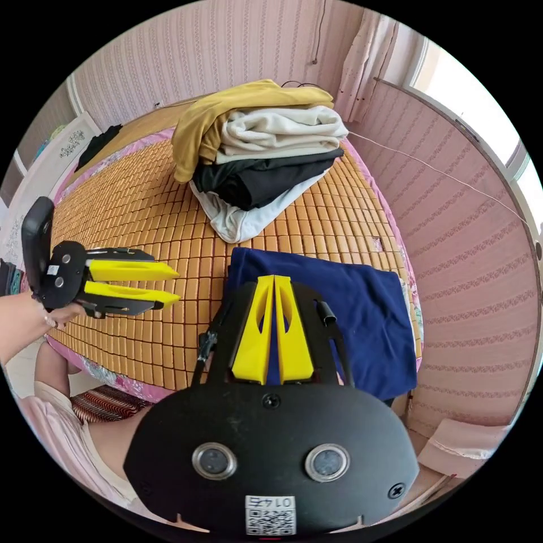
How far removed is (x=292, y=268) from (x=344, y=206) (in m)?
0.194

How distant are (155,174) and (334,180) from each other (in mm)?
431

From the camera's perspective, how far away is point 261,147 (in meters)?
0.164

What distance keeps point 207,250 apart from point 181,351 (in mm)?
150

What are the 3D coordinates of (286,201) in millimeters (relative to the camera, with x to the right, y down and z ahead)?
(24, -131, 252)

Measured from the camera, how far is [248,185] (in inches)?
6.89

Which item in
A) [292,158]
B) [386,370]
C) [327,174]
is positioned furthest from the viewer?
[327,174]

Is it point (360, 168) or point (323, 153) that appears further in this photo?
point (360, 168)

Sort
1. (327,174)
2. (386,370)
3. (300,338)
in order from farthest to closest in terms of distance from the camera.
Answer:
(327,174) > (386,370) > (300,338)

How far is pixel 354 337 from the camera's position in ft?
0.521

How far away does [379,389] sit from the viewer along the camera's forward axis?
136 millimetres

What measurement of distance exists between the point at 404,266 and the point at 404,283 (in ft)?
0.147

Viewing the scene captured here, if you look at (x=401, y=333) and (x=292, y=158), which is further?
(x=292, y=158)

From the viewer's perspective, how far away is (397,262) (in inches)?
9.28

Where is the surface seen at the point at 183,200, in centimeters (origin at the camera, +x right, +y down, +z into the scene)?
(-17.4, -15.1, 26.1)

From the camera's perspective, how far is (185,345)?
0.185m

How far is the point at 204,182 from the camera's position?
170 millimetres

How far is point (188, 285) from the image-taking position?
0.209 meters

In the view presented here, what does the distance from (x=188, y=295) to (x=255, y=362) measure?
181 mm

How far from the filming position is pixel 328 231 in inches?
9.72

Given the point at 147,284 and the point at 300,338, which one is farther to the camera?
the point at 147,284

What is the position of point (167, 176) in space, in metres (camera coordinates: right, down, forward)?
(-0.249, -0.238, 0.281)

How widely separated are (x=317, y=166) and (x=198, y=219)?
0.228 m
